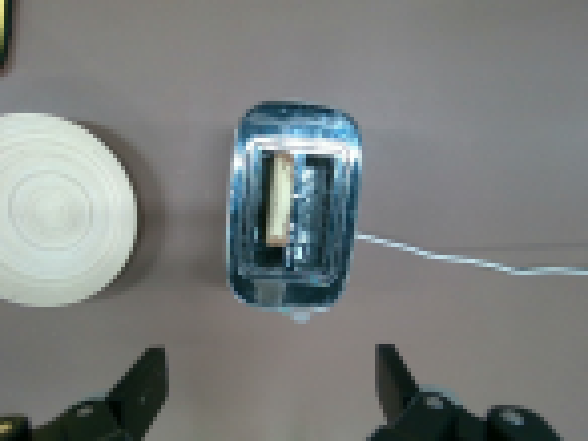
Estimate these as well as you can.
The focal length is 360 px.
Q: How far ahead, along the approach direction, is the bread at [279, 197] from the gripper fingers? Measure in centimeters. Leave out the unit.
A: 24.5
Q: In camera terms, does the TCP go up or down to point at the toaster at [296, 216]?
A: up
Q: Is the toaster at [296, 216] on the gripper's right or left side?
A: right
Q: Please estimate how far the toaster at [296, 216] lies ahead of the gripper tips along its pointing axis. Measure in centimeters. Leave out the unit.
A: 26.2
